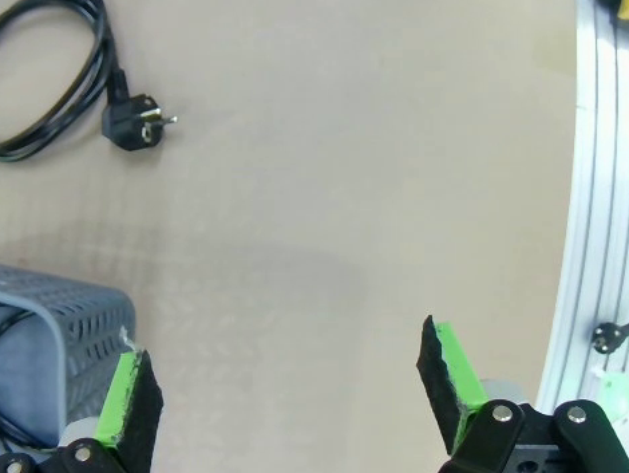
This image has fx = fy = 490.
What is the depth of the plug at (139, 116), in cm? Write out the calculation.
True size ~ 3.9 cm
Edge pixels: (117, 144), (153, 99)
Size in the image = sqrt((153 - 117)**2 + (144 - 99)**2) = 58 px
Distance from the camera = focal length * true size / size in the image = 490 * 3.9 / 58 = 32.9 cm
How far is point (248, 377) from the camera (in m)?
0.335
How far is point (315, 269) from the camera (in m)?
0.333
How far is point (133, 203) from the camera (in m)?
0.337
